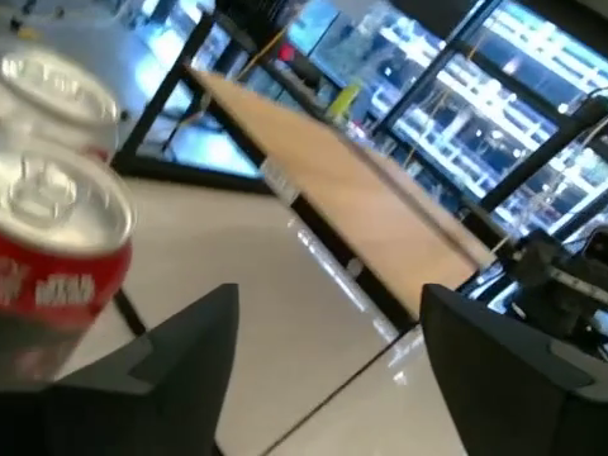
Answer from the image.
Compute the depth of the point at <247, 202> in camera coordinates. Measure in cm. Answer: 52.3 cm.
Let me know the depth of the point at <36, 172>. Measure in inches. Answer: 4.9 in.
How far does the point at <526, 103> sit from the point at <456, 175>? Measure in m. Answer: 0.636 m.
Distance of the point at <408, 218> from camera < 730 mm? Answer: Yes.
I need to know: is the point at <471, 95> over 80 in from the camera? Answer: Yes.
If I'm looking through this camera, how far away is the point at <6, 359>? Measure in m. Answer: 0.123 m.
